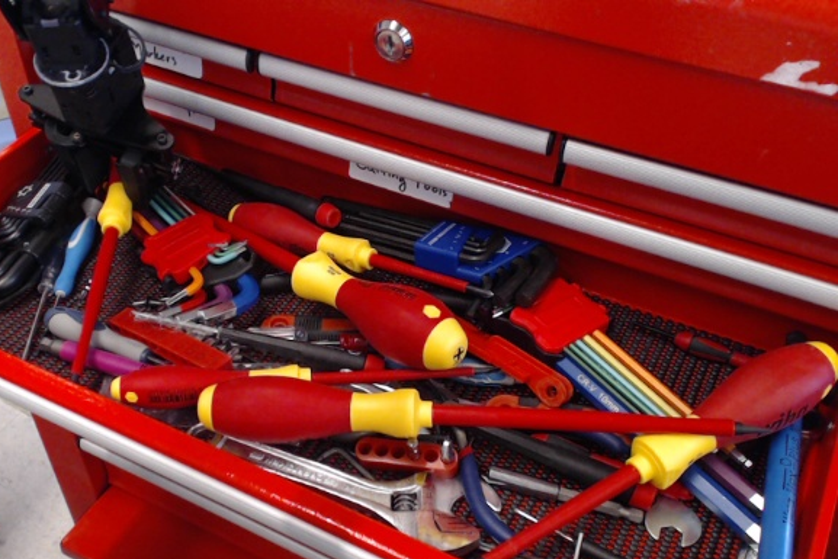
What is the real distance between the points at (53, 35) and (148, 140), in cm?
7.8
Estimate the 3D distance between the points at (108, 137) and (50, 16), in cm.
8.0
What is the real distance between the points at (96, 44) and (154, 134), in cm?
5.8
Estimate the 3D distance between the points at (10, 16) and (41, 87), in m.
0.088
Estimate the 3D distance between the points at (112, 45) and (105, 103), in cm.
3.2
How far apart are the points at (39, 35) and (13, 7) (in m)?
0.018
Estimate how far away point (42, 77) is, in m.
0.470
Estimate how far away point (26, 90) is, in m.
0.526
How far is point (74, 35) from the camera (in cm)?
45.1
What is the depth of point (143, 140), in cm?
50.8
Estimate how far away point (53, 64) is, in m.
0.467
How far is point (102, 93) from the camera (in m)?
0.491
